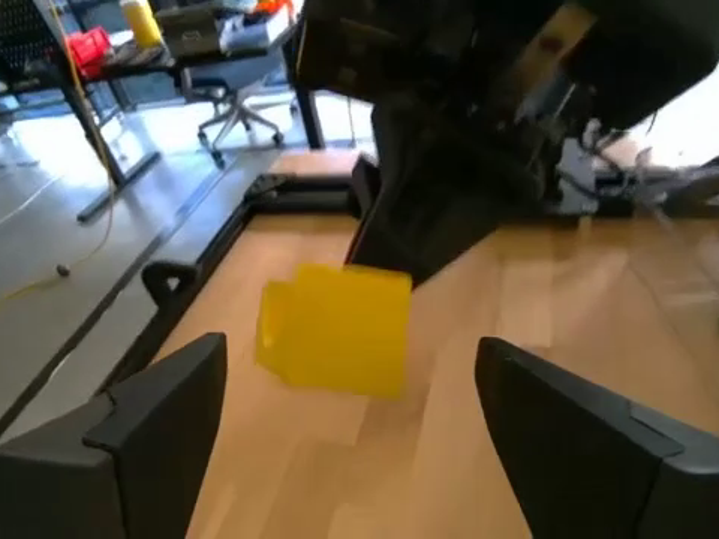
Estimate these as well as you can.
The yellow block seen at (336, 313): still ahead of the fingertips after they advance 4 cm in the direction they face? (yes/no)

no

